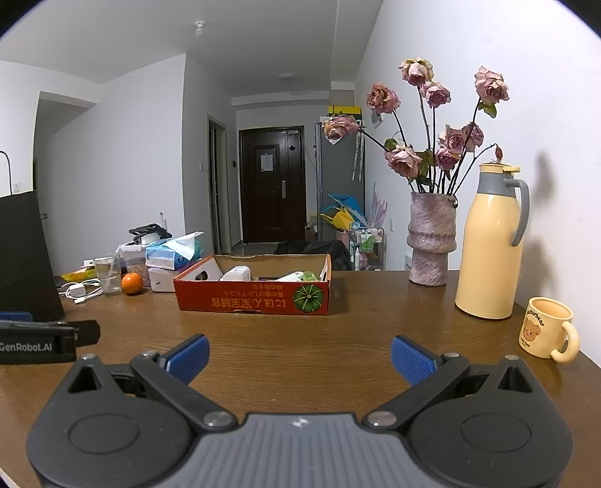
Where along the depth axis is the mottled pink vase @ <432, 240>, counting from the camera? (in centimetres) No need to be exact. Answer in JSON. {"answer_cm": 65}
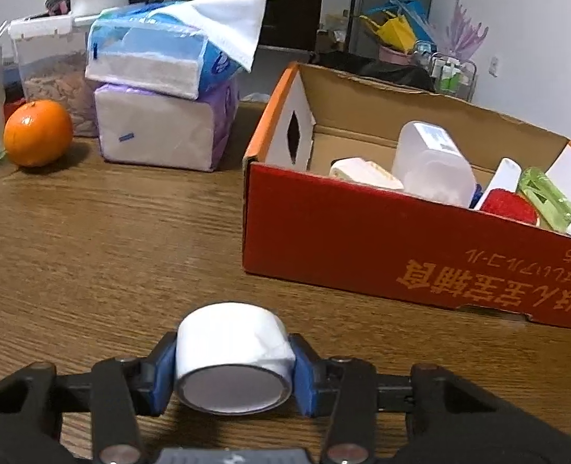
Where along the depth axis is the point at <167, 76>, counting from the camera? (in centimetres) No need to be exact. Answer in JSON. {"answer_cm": 26}
